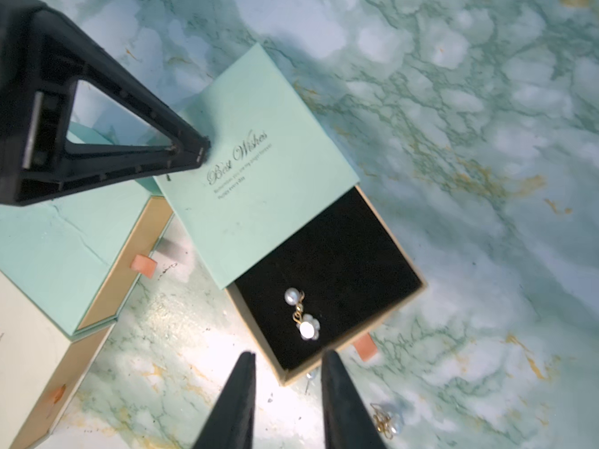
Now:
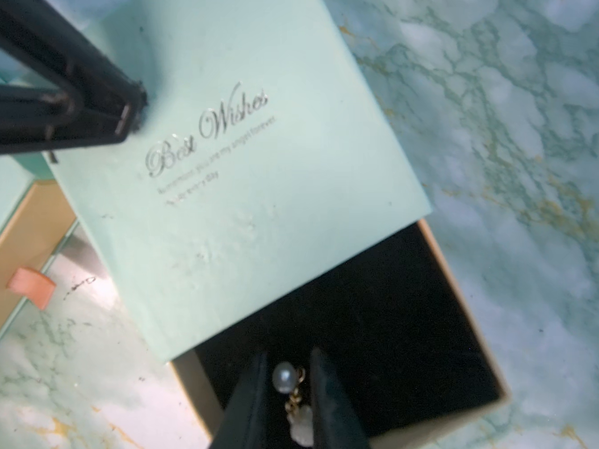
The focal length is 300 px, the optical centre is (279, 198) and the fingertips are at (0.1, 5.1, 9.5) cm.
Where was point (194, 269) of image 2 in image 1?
[235, 231]
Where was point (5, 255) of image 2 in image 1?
[134, 242]
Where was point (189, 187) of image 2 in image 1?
[230, 187]
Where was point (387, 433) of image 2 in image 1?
[358, 322]
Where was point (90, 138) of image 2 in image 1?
[185, 166]
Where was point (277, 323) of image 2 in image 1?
[285, 264]
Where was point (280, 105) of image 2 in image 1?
[273, 137]
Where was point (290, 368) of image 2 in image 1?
[295, 290]
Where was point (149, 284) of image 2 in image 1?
[211, 243]
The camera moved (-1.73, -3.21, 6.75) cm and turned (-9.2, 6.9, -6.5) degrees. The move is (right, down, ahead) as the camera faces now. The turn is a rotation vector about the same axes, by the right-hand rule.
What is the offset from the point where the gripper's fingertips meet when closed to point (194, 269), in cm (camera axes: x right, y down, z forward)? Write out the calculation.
Same point in image 1: (235, 231)
Lens distortion: small
With the camera's turn undone = (235, 231) rotated by (9.2, -6.9, 6.5) degrees = (197, 176)
Disparity in y = 176 - 269 = -93 px
Pixels from centre = 176 - 198 = -22 px
Depth = (focal length × move down - pixels from centre × move ahead) / disparity = (300 × (-3.21) - (-22) × 6.75) / (-93) = (-963 - (-148.5)) / (-93) = -814.5 / (-93) = 8.8 cm
Right of the camera ≈ -2.5 cm
Down from the camera ≈ 1.9 cm
Offset = (right, down, depth) - fingertips = (-2.5, 1.9, 8.8) - (0.1, 5.1, 9.5) = (-2.6, -3.2, -0.7) cm
Between the fingers? no
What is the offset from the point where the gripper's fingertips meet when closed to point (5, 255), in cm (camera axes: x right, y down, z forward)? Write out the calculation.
Same point in image 1: (134, 242)
Lens distortion: small
With the camera's turn undone = (134, 242) rotated by (9.2, -6.9, 6.5) degrees = (86, 175)
Disparity in x = 86 - 5 = 81 px
Pixels from centre = 86 - 279 = -193 px
Depth = (focal length × move right - pixels from centre × move ahead) / disparity = (300 × (-1.73) - (-193) × 6.75) / 81 = (-519 - (-1302.75)) / 81 = 783.75 / 81 = 9.7 cm
Right of the camera ≈ -9.0 cm
Down from the camera ≈ 1.7 cm
Offset = (right, down, depth) - fingertips = (-9.0, 1.7, 9.7) - (0.1, 5.1, 9.5) = (-9.1, -3.4, 0.2) cm
Between the fingers? no
